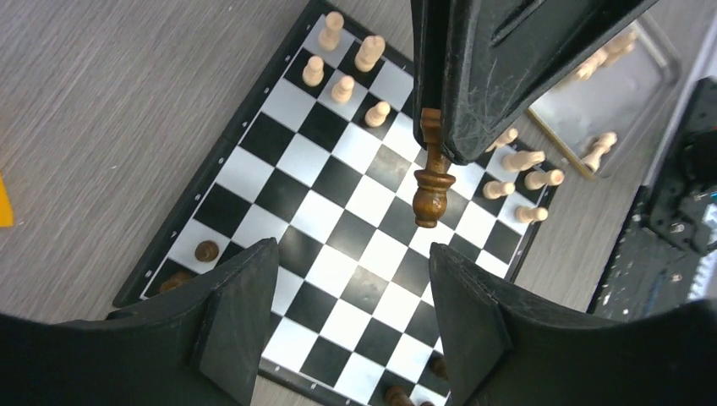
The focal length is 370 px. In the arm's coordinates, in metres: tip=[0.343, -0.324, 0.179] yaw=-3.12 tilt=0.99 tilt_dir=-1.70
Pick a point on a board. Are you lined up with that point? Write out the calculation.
Board: pixel (304, 181)
Going straight down, the gripper lands at: (311, 245)
Error right in the picture ≈ -0.006 m
Error up in the picture ≈ 0.050 m
Picture right, in the arm's axes = (cos(yaw), sin(yaw)) = (cos(-3.12), sin(-3.12)) = (-1.000, -0.022)
Picture up, in the arm's axes = (-sin(yaw), cos(yaw)) = (0.022, -1.000)
Move = error right × picture right + error up × picture up = -0.006 × (-1.000, -0.022) + 0.050 × (0.022, -1.000) = (0.007, -0.050) m
Goal = tip + move = (0.343, -0.324) + (0.007, -0.050) = (0.350, -0.374) m
Length of the move = √(0.007² + (-0.050)²) = 0.050 m
Lined up (within 0.02 m)? 0.050 ≥ 0.02, so no
